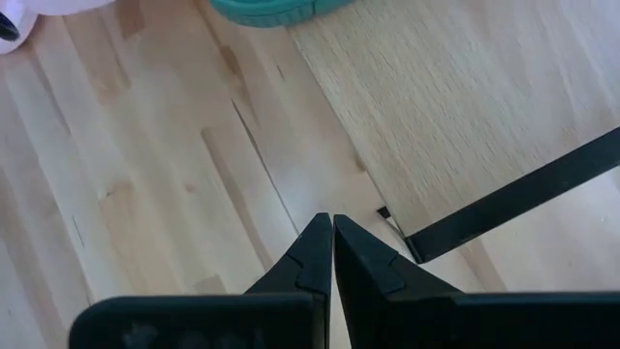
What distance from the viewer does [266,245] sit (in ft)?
0.989

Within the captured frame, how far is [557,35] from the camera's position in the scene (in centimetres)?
13.9

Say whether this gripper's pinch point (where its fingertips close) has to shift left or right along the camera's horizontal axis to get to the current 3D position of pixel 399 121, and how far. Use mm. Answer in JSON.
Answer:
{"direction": "right", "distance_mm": 32}

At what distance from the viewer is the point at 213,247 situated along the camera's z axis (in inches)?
12.13

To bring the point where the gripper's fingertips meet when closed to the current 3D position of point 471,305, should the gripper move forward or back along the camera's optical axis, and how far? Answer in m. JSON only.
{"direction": "back", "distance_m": 0.073}

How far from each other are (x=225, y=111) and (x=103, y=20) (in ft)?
0.574

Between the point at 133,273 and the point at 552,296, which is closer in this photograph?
the point at 552,296

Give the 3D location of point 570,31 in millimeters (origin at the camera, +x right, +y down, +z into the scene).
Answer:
(116, -63, 138)

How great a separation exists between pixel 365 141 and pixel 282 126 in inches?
6.63

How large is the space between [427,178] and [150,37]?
0.322m

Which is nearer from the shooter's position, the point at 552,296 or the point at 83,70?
the point at 552,296

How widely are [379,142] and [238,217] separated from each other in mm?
197

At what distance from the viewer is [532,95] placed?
0.139 m

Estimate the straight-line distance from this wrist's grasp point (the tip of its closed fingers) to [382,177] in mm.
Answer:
47

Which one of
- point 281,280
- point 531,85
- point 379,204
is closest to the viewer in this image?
point 281,280

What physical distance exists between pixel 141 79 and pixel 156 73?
1.7cm

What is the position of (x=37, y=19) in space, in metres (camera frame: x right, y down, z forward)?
(-0.302, -0.172, 0.346)

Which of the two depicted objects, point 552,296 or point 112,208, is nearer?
point 552,296

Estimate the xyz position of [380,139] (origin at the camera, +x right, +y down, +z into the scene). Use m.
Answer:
(0.034, -0.016, 0.148)

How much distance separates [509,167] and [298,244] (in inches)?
4.39

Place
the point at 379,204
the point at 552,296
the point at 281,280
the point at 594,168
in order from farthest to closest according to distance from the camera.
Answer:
the point at 379,204 → the point at 594,168 → the point at 281,280 → the point at 552,296

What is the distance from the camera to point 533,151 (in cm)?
13.8

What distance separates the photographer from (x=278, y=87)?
30.7 cm

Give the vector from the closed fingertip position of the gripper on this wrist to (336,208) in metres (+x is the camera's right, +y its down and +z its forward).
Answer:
(0.016, 0.014, 0.186)

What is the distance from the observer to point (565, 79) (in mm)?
138

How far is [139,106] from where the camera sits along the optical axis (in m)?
0.325

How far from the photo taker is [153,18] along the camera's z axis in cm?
32.8
